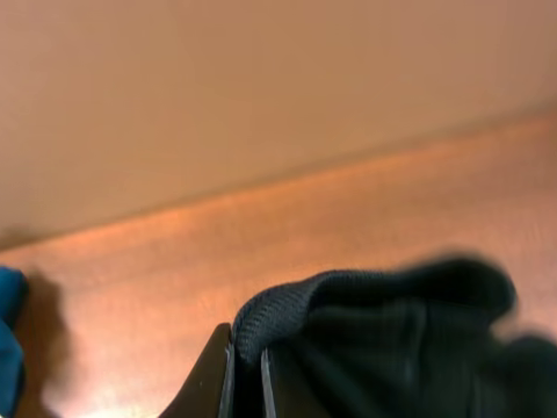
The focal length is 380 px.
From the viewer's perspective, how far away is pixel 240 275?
419 millimetres

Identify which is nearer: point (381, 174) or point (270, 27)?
point (270, 27)

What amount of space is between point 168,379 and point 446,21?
444mm

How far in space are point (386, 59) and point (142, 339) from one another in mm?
389

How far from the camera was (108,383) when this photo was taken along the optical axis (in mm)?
359

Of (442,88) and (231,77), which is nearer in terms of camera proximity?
(231,77)

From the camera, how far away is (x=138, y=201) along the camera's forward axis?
47.8 cm

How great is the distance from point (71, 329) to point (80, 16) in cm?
31.8

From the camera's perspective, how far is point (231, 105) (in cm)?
40.0

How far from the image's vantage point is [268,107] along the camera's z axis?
1.353 feet

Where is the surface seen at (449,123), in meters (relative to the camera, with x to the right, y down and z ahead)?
(0.219, -0.110, 0.498)

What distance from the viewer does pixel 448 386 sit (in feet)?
0.946

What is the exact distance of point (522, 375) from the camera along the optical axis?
0.305m

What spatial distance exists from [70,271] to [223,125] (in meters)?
0.265

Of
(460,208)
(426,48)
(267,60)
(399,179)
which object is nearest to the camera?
(267,60)

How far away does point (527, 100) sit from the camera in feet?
1.629

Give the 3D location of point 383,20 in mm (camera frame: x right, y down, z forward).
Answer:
(100, -181, 367)
